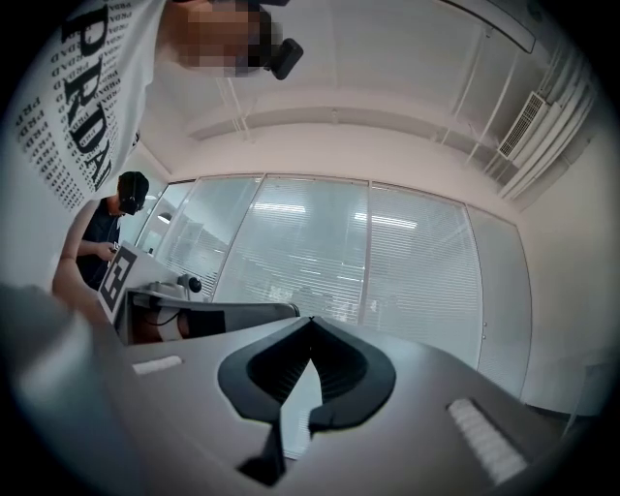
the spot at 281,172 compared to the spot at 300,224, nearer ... The spot at 300,224.
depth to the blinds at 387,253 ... 103.4 centimetres.
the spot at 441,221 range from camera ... 108.4 centimetres.
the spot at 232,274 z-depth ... 110.9 centimetres.
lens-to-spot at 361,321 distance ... 86.8 centimetres.
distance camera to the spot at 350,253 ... 107.4 centimetres.
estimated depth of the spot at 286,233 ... 120.4 centimetres.
